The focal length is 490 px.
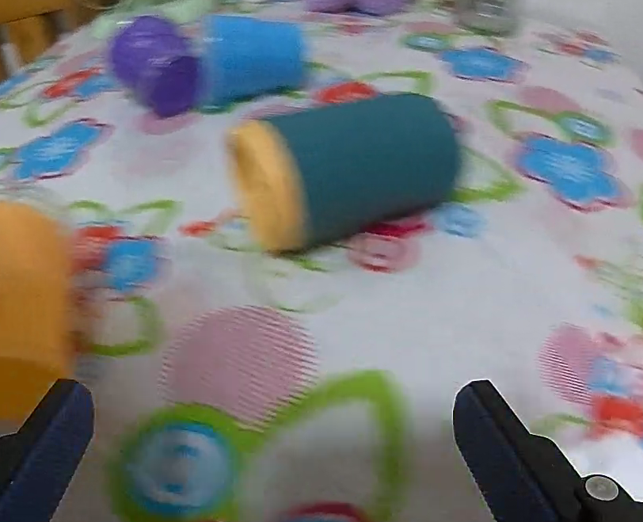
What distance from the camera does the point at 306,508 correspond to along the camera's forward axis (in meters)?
0.148

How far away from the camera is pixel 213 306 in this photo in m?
0.213

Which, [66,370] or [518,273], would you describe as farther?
[518,273]

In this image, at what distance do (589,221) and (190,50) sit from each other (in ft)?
0.956

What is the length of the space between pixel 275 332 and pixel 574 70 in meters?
0.396

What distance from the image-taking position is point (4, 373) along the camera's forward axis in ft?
0.488

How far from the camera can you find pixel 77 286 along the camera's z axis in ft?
0.737

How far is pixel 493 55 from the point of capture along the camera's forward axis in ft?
1.377

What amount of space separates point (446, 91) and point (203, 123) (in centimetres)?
19.0

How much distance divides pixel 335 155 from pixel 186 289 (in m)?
0.092

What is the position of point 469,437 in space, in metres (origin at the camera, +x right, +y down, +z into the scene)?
(0.036, 0.042, 0.107)

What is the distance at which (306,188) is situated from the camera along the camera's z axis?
0.203 m

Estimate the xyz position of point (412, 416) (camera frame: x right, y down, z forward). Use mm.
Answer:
(34, 57, 172)

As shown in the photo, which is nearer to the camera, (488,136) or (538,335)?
(538,335)

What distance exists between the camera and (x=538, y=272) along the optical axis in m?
0.219

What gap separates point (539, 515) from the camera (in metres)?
0.072
